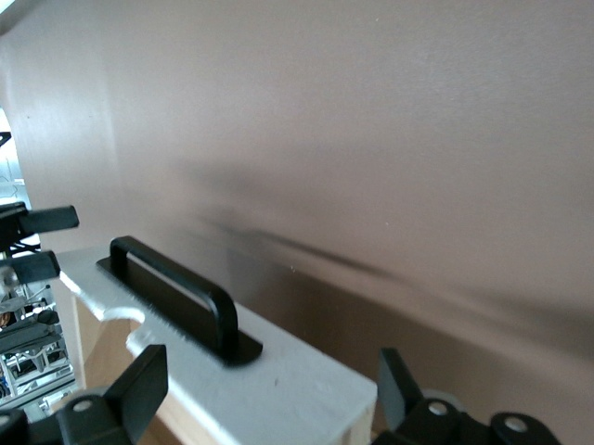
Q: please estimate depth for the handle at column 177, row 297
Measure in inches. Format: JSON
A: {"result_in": 10.7}
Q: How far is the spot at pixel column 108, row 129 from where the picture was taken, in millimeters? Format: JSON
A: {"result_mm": 614}
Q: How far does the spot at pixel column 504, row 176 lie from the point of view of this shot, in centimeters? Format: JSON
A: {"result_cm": 22.1}
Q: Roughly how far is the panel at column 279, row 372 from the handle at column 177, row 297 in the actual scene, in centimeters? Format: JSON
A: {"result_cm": 10.9}
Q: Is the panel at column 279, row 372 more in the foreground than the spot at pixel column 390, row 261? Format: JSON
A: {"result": true}
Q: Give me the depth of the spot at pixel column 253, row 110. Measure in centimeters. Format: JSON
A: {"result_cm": 36.0}
